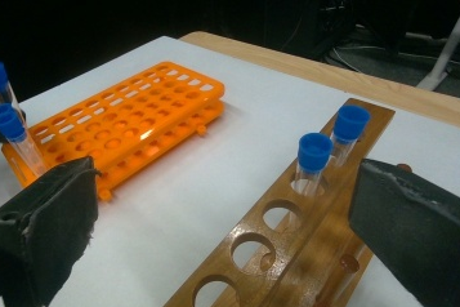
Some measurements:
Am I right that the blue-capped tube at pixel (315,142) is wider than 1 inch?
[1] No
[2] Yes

1

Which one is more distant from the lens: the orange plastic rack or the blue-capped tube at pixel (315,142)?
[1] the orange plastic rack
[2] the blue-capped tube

1

